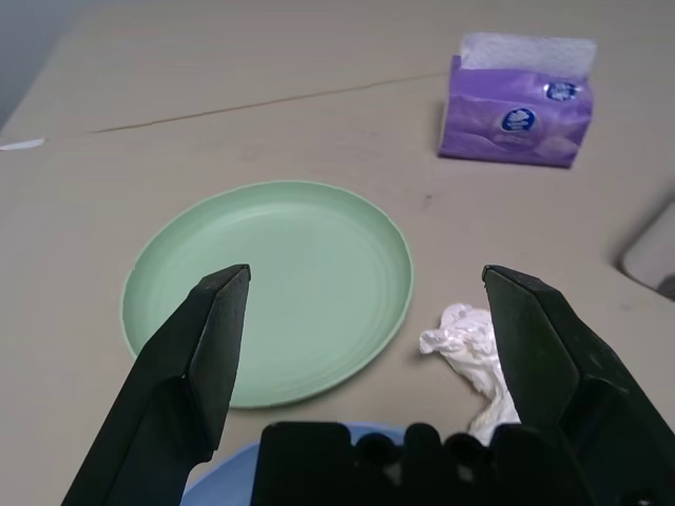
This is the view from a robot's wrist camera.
### what's the camera-frame offset from the green plate @ (327, 255) to the purple tissue box @ (514, 116) (left/right, up/down, forward/back)?
Right: 15.6 centimeters, then up: 11.7 centimeters, then forward: 4.0 centimeters.

### Quick check: is the purple tissue box @ (514, 116) more than 10 centimeters wide? Write 1 for yes and 0 for no.
0

